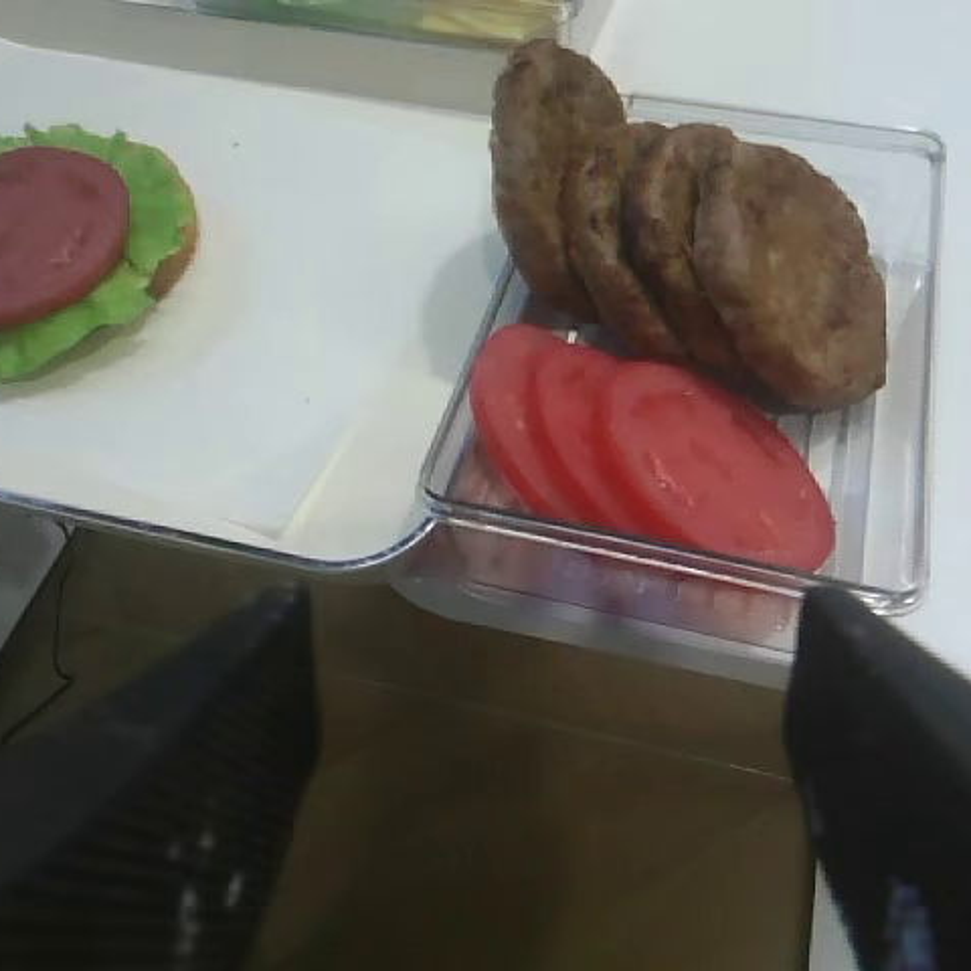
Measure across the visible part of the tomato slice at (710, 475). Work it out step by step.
Actual size ≈ 7.6 cm
Edges: (600, 407), (831, 549)
Size in pixels = √((831 − 600)² + (549 − 407)²) = 271 px
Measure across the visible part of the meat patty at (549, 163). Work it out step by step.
Actual size ≈ 8.2 cm
Edges: (530, 287), (568, 51)
Size in pixels = √((568 − 530)² + (287 − 51)²) = 239 px
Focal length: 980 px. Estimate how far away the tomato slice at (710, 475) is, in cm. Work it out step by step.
Depth = focal length × actual size ÷ size in pixels = 980 × 7.6 ÷ 271 = 27.5 cm
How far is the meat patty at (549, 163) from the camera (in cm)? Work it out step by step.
Depth = focal length × actual size ÷ size in pixels = 980 × 8.2 ÷ 239 = 33.6 cm
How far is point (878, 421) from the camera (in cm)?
33.2
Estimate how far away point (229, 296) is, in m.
0.372
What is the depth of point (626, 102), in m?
0.435
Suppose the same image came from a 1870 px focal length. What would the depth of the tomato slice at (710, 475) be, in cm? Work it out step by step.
Depth = focal length × actual size ÷ size in pixels = 1870 × 7.6 ÷ 271 = 52.4 cm
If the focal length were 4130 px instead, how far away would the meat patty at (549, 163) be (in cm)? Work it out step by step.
Depth = focal length × actual size ÷ size in pixels = 4130 × 8.2 ÷ 239 = 141.7 cm
